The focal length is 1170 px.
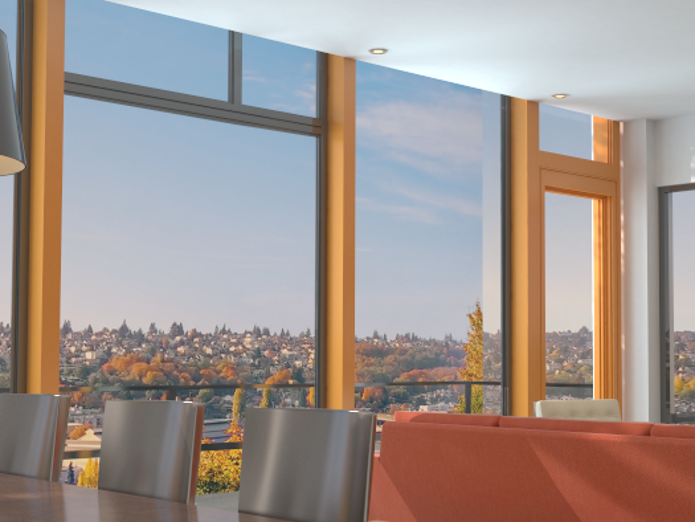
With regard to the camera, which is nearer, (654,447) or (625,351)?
(654,447)

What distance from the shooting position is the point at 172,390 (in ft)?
23.6

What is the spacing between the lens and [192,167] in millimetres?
7393

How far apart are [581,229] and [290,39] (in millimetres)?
3492

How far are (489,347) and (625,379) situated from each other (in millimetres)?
1578

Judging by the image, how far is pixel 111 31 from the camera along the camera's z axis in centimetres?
706

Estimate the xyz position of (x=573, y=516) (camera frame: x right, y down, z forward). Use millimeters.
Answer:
(914, 1029, 4709)

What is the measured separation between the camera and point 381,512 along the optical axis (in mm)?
5555

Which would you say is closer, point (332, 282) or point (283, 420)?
point (283, 420)

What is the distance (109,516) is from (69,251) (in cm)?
414

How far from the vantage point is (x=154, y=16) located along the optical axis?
286 inches

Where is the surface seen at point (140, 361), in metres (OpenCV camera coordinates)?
(-1.24, 0.60, 7.05)

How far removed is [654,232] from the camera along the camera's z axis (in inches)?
396

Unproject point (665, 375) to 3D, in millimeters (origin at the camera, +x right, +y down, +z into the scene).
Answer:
(2704, 976, 9969)

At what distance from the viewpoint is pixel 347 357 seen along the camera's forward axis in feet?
26.0

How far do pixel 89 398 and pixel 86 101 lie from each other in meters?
1.74

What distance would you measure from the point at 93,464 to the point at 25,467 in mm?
2836

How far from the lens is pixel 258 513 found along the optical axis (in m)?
2.97

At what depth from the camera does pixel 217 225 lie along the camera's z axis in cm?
750

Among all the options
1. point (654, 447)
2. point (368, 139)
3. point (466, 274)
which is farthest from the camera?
point (466, 274)

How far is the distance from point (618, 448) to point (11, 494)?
2.35m

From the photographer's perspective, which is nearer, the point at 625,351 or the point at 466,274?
the point at 466,274

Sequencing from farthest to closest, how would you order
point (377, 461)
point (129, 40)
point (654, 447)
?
point (129, 40), point (377, 461), point (654, 447)
